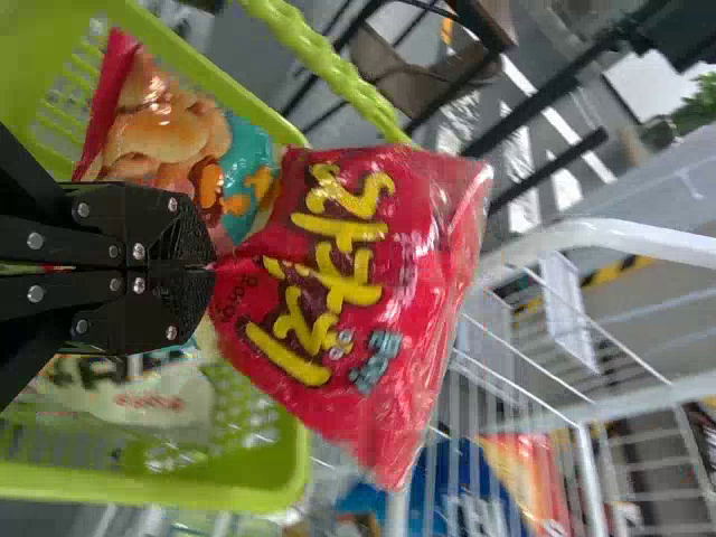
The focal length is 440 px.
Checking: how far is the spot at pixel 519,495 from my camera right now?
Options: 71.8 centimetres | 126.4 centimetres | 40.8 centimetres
40.8 centimetres
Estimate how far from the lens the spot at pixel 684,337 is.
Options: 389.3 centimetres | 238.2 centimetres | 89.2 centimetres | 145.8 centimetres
145.8 centimetres
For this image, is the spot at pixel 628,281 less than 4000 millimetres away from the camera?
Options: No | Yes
Yes
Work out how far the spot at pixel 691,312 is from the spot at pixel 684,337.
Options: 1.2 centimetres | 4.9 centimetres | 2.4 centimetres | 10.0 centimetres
10.0 centimetres
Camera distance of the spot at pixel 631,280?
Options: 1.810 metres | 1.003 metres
1.810 metres
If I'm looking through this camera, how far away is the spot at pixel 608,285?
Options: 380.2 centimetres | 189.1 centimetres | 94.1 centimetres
189.1 centimetres
